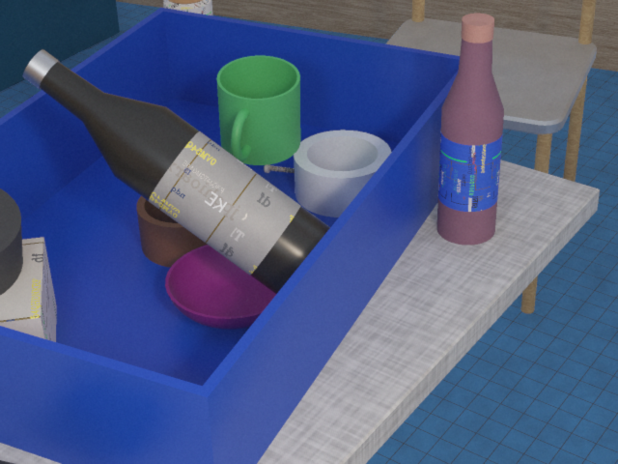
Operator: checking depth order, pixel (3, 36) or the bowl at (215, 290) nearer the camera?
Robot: the bowl at (215, 290)
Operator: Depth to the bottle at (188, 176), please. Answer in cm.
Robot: 97.0 centimeters
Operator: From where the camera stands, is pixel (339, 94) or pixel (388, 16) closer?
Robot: pixel (339, 94)
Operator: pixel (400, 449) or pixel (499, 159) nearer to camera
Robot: pixel (499, 159)
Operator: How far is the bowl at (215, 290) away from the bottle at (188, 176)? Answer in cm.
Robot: 16.2 centimeters
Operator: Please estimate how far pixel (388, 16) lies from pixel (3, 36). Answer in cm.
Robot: 118.0 centimeters
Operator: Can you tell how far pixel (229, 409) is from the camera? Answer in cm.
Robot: 83.6 centimeters
